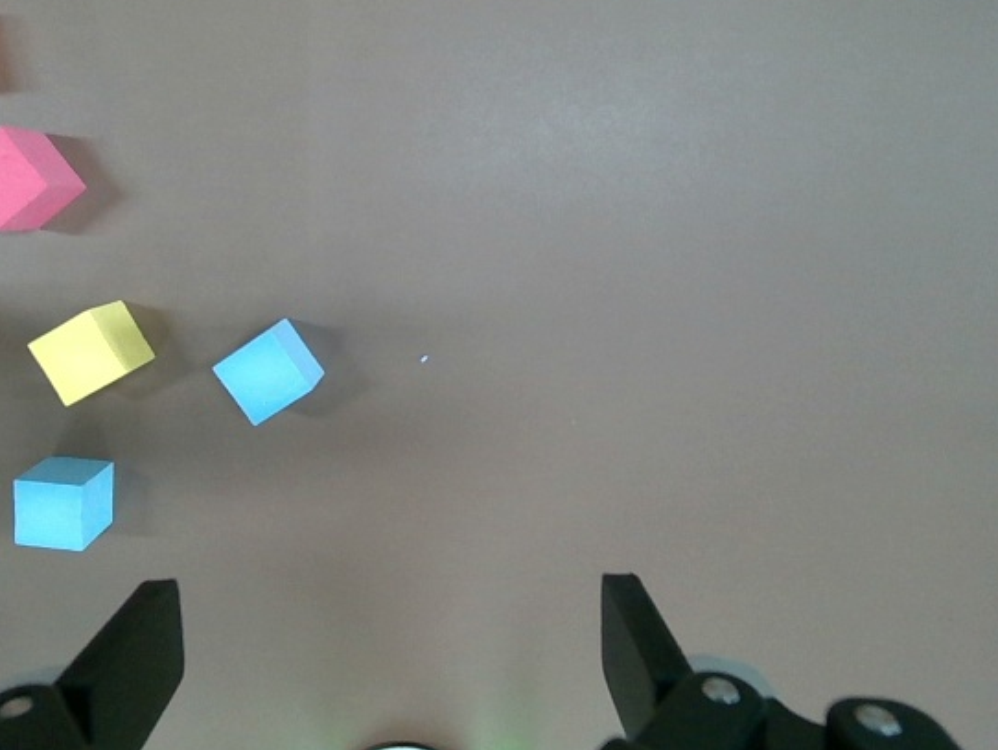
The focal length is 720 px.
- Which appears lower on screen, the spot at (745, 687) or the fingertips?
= the spot at (745, 687)
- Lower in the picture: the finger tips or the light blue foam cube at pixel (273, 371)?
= the finger tips
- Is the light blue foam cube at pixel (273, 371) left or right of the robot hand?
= left
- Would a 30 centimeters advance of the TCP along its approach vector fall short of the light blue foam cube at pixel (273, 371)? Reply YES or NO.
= YES
